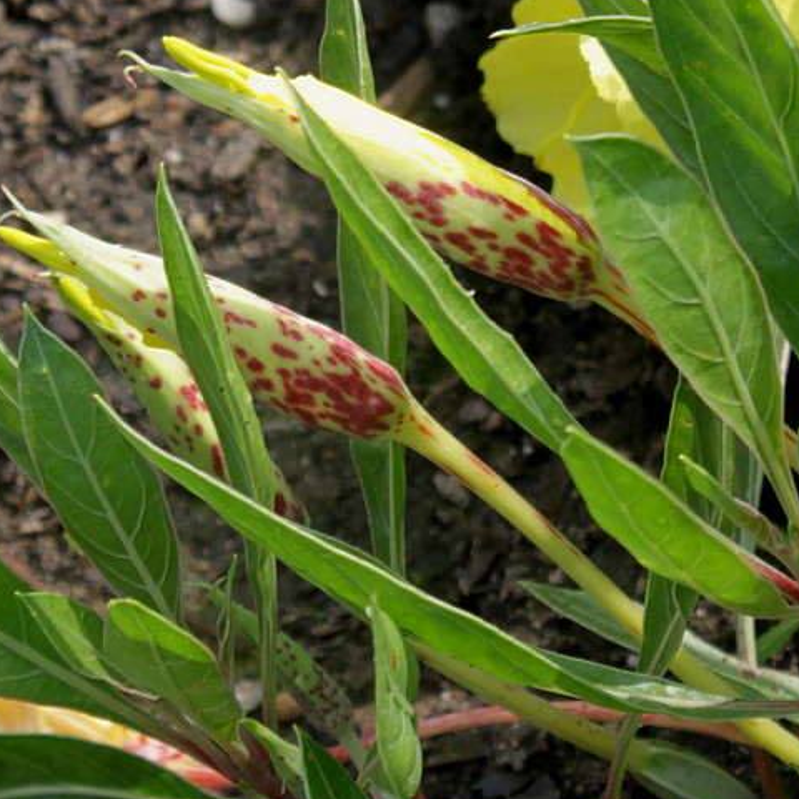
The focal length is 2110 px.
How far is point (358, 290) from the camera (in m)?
0.31
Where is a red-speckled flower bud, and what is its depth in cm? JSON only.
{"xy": [421, 183], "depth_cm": 26.2}
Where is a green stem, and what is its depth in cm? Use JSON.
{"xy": [596, 590], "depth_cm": 28.0}
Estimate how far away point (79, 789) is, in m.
0.32
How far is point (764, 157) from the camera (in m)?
0.25
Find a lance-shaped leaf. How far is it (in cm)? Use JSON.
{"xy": [438, 615], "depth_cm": 24.3}
